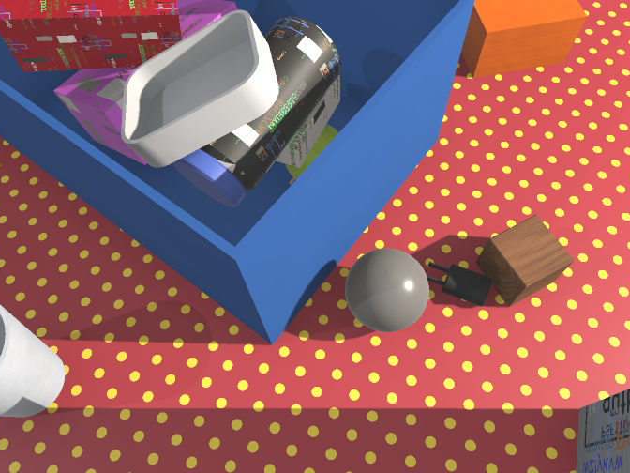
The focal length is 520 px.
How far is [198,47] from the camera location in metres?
0.398

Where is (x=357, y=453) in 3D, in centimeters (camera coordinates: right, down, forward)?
(3.2, 16.4, 39.2)

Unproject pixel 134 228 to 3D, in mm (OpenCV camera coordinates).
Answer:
(-149, -7, 430)

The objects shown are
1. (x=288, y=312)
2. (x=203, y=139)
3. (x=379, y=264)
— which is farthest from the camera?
(x=288, y=312)

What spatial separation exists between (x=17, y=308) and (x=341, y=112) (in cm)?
35.5

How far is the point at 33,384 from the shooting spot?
0.378 m

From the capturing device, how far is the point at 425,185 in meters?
0.497

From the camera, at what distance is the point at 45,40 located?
412 mm

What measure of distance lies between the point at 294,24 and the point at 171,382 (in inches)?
11.67

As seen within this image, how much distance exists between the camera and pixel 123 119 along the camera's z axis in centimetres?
37.2

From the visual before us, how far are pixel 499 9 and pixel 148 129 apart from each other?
36.2 cm

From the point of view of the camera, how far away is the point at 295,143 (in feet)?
1.332

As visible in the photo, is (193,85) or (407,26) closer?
(193,85)

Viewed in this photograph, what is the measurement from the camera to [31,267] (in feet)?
1.560

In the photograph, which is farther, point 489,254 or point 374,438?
point 489,254

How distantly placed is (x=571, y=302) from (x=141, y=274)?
1.229 ft

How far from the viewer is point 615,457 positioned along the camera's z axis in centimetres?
32.7

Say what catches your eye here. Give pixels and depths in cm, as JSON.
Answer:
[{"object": "ball", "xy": [386, 290], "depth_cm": 38.2}, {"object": "block", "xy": [523, 260], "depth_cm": 40.6}, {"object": "tray", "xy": [195, 84], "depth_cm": 40.0}]
